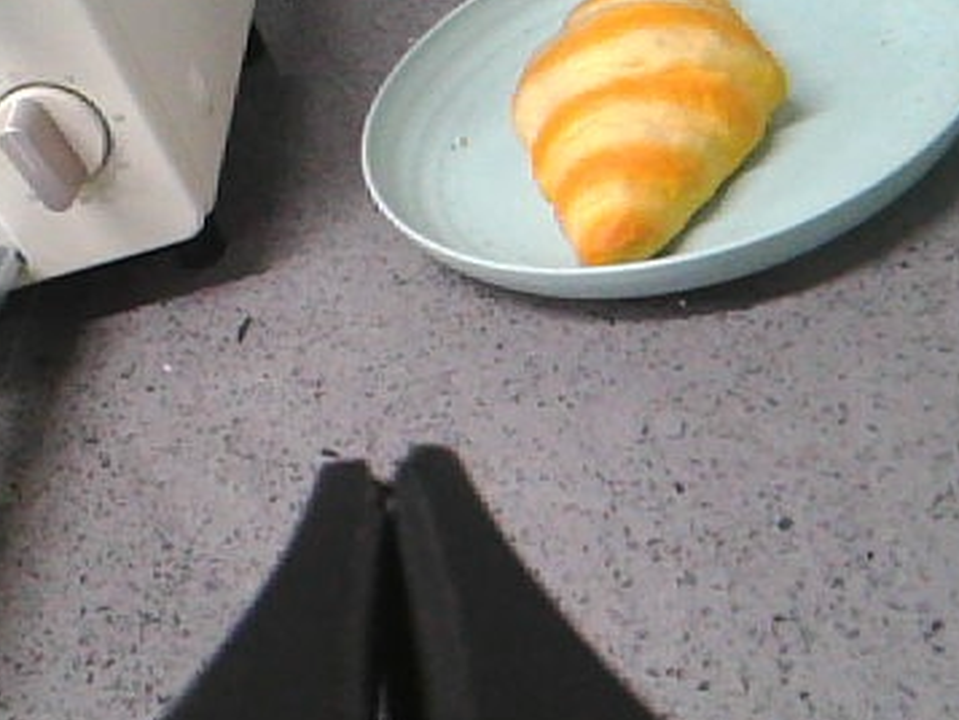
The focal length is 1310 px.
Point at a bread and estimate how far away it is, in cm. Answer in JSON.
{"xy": [651, 95], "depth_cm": 38.0}
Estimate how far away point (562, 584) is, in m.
0.306
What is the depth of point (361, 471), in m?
0.110
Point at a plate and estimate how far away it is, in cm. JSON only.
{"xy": [874, 6], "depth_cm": 43.4}
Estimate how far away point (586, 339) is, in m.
0.368
